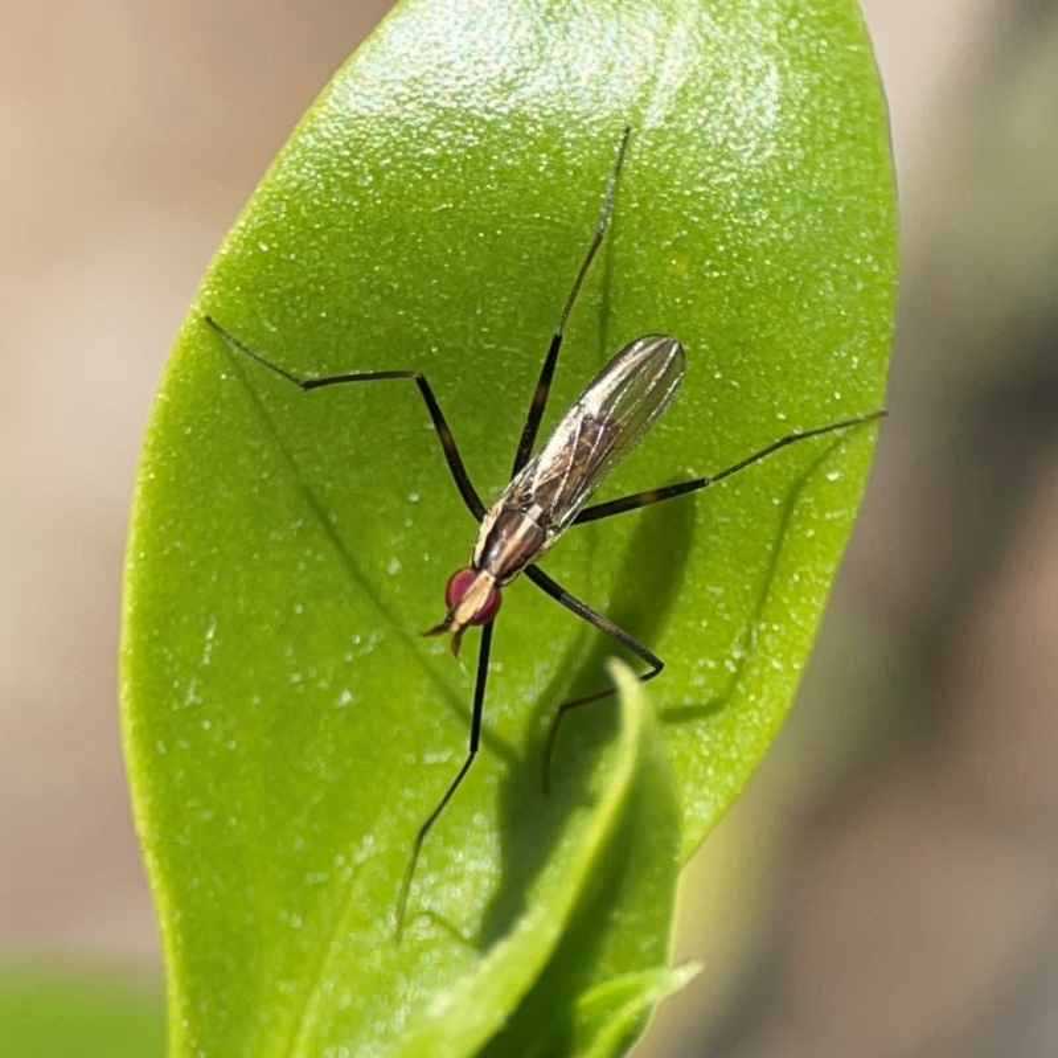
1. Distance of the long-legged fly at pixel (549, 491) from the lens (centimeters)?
4.4 centimeters
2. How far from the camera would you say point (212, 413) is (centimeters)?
3.8 centimeters
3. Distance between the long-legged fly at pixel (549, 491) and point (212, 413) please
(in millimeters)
10 millimeters
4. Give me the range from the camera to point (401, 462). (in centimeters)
4.0 centimeters
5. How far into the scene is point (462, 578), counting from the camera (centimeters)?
4.1 centimeters
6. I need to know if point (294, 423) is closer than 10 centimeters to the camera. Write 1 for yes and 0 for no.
1
